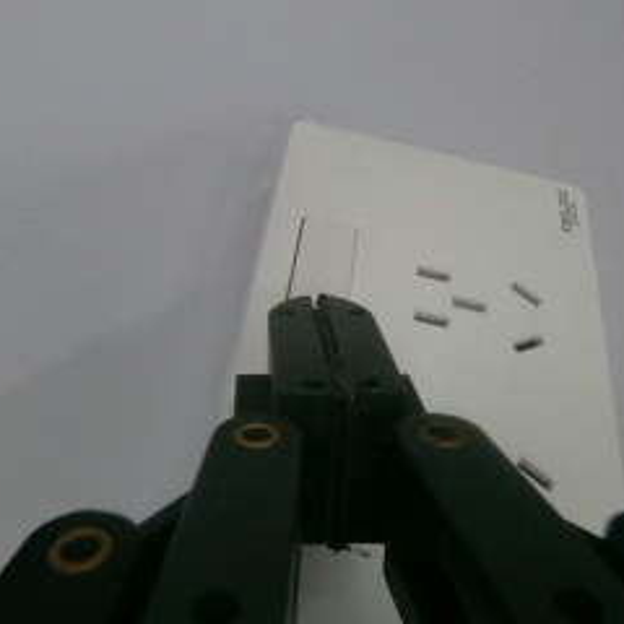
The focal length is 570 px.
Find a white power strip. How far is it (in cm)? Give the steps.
Location: (419, 232)
Opposite edges: (257, 272), (606, 365)
Size in the image = sqrt((606 - 257)^2 + (365 - 272)^2) = 361 px
True size ≈ 8.4 cm
Distance from the camera = focal length * true size / size in the image = 570 * 8.4 / 361 = 13.3 cm
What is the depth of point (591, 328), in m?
0.14
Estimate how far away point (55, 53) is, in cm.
19.4
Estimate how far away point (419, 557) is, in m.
0.07
